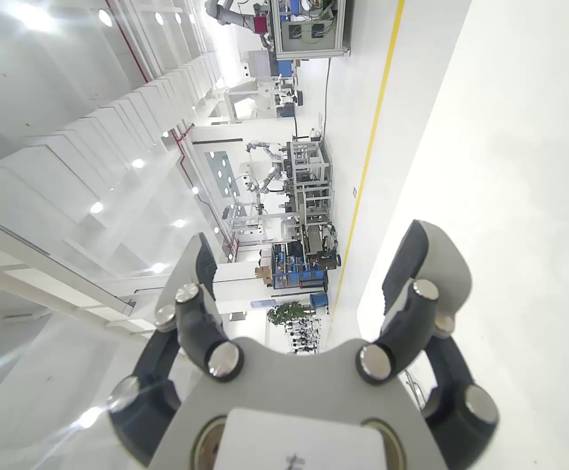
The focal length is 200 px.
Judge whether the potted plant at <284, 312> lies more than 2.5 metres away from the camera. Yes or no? Yes
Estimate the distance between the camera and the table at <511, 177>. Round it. About 0.2 metres
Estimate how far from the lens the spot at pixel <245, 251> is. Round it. About 7.4 metres
